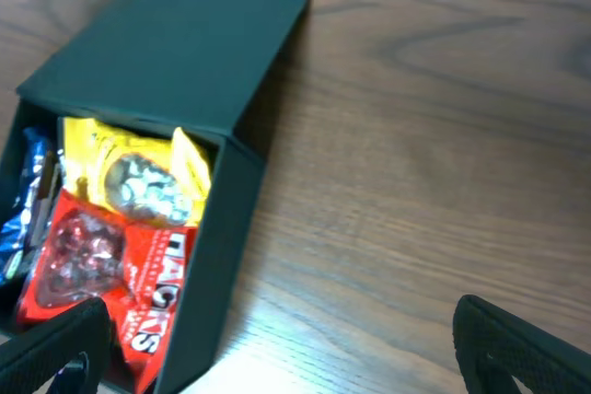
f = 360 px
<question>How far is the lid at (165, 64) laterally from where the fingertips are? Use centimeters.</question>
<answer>9.2 centimeters left</answer>
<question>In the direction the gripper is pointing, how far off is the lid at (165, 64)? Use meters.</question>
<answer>0.235 meters</answer>
